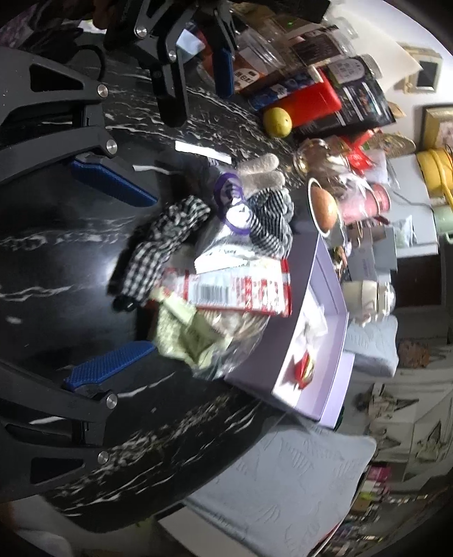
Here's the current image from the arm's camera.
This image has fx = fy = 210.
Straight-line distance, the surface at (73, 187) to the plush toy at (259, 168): 6.9 in.
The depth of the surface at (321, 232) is 11.7 in.
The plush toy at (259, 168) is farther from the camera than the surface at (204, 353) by 2.0 in.
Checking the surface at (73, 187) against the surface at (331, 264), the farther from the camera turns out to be the surface at (331, 264).
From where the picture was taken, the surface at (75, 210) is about 4.8 in away.
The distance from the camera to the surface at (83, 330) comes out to 4.8 in.
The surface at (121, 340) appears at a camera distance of 5.6 in.
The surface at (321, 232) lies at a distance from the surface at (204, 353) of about 10.1 in.
